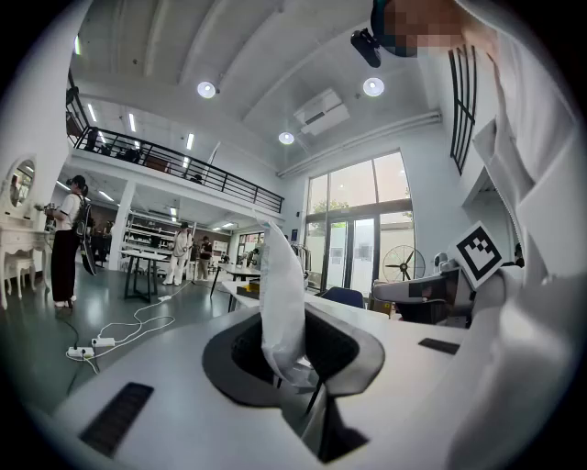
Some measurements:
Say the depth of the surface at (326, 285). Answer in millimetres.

approximately 4097 millimetres

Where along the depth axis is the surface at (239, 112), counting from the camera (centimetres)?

approximately 412.6 centimetres

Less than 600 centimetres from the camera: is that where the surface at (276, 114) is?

yes

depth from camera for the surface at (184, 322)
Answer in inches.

approximately 53.4 inches

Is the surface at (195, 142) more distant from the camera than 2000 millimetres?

yes

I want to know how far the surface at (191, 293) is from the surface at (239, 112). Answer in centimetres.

approximately 619.0 centimetres

